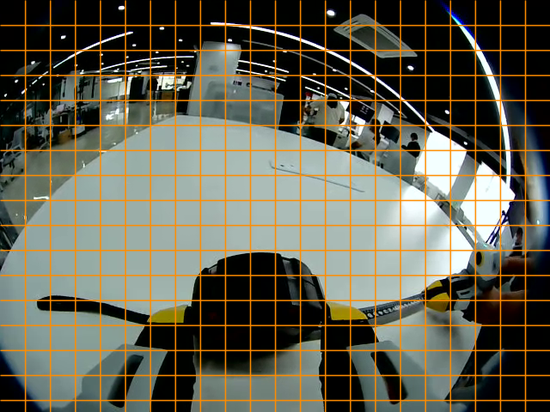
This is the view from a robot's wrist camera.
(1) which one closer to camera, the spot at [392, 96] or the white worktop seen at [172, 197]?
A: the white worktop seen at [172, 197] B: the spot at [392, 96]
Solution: A
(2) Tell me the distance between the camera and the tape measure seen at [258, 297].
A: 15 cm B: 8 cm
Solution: B
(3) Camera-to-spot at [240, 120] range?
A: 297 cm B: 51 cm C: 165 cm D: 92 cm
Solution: D
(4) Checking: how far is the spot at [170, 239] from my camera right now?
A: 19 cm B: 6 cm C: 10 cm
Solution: A
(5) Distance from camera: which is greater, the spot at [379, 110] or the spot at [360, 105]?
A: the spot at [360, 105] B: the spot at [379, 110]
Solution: B
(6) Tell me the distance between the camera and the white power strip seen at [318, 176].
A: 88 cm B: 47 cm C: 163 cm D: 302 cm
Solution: B
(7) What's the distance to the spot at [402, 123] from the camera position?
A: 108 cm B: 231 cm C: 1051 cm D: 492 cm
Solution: D
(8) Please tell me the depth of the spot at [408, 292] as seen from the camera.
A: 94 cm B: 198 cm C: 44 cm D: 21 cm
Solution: D
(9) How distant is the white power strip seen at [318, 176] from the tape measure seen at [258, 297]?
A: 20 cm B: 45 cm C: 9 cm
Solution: B
